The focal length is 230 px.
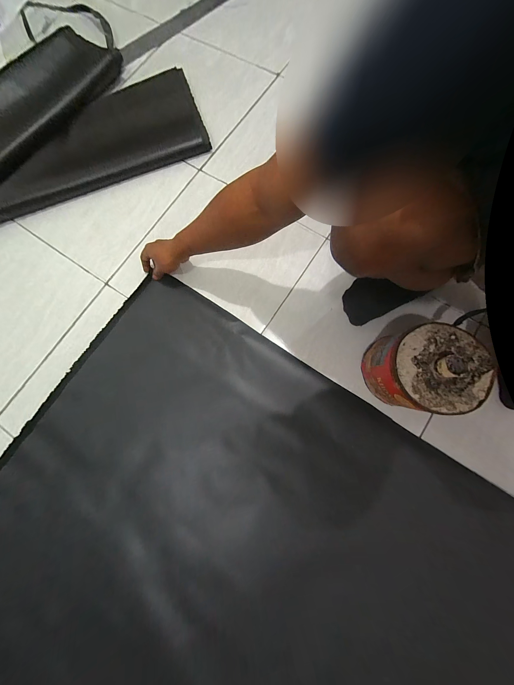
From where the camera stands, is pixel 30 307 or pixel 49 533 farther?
pixel 30 307

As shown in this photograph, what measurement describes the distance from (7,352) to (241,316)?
56.7 cm

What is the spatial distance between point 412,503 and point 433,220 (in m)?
0.52

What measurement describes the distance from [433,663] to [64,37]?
157.9 cm

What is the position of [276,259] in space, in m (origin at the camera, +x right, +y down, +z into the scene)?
(0.049, -0.207, 0.582)

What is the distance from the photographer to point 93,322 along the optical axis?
556mm

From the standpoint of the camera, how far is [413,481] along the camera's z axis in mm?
481

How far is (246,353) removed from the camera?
1.730 ft

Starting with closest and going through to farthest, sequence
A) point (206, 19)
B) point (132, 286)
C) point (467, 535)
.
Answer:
1. point (467, 535)
2. point (132, 286)
3. point (206, 19)

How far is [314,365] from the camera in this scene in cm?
52.0

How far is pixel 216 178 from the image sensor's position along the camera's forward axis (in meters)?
0.62

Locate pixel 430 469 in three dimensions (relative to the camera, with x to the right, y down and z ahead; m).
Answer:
(0.368, 0.268, 0.492)

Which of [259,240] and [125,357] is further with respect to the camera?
[125,357]

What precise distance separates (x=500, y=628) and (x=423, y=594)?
8.7 cm

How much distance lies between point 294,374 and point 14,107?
109.3 cm

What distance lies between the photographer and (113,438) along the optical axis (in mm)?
515

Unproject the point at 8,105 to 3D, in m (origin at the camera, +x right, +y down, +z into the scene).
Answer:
(-0.710, -0.676, 0.664)

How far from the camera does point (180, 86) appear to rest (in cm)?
65.0

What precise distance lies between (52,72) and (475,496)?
1.52 m

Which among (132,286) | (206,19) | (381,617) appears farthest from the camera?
(206,19)

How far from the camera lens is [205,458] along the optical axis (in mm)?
504

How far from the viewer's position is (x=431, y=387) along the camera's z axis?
1.177 feet

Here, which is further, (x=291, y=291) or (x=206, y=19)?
(x=206, y=19)
